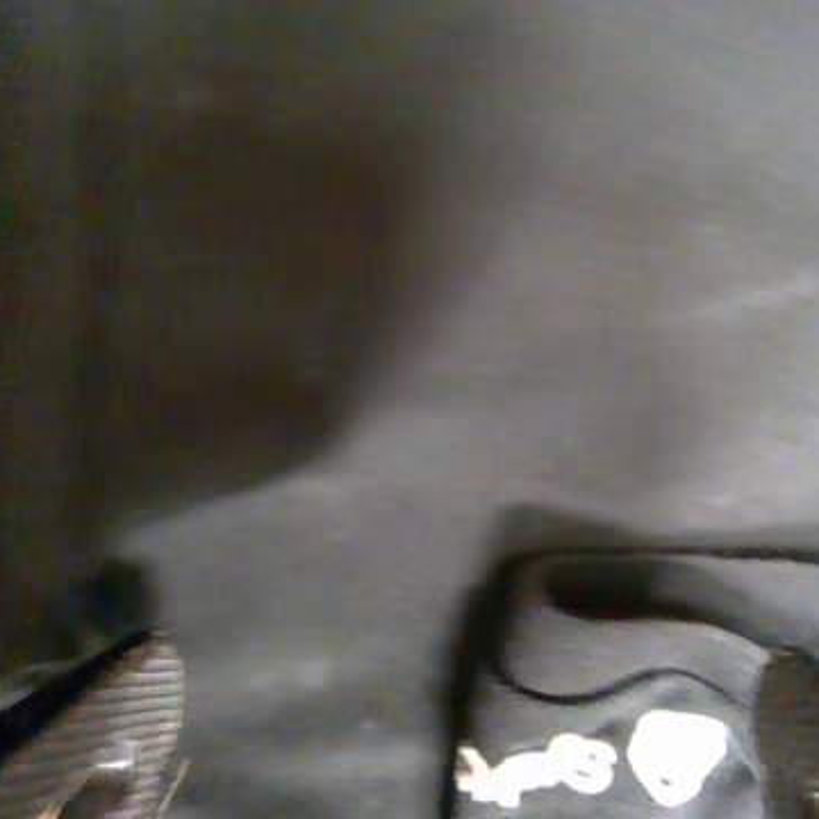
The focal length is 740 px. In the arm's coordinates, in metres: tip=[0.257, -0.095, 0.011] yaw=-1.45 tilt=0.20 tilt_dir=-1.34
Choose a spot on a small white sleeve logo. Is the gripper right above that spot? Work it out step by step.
Small white sleeve logo: at (679, 740)
Where the gripper would land: (435, 564)
Offset right in the picture ≈ 0.044 m
Offset up in the picture ≈ -0.040 m
Picture right, in the arm's axes = (cos(yaw), sin(yaw)) = (cos(-1.45), sin(-1.45)) = (0.121, -0.993)
Picture up, in the arm's axes = (-sin(yaw), cos(yaw)) = (0.993, 0.121)
Move = offset right × picture right + offset up × picture up = 0.044 × (0.121, -0.993) + (-0.040) × (0.993, 0.121) = (-0.034, -0.049) m
Goal = tip + move = (0.257, -0.095) + (-0.034, -0.049) = (0.223, -0.144) m
Distance to move = √((-0.034)² + (-0.049)²) = 0.060 m
Lined up (within 0.02 m)? 0.060 ≥ 0.02, so no
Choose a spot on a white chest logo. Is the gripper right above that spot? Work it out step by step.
White chest logo: at (572, 763)
Where the gripper would land: (435, 564)
Offset right in the picture ≈ 0.023 m
Offset up in the picture ≈ -0.040 m
Picture right, in the arm's axes = (cos(yaw), sin(yaw)) = (cos(-1.45), sin(-1.45)) = (0.121, -0.993)
Picture up, in the arm's axes = (-sin(yaw), cos(yaw)) = (0.993, 0.121)
Move = offset right × picture right + offset up × picture up = 0.023 × (0.121, -0.993) + (-0.040) × (0.993, 0.121) = (-0.037, -0.028) m
Goal = tip + move = (0.257, -0.095) + (-0.037, -0.028) = (0.220, -0.123) m
Distance to move = √((-0.037)² + (-0.028)²) = 0.046 m
Lined up (within 0.02 m)? 0.046 ≥ 0.02, so no
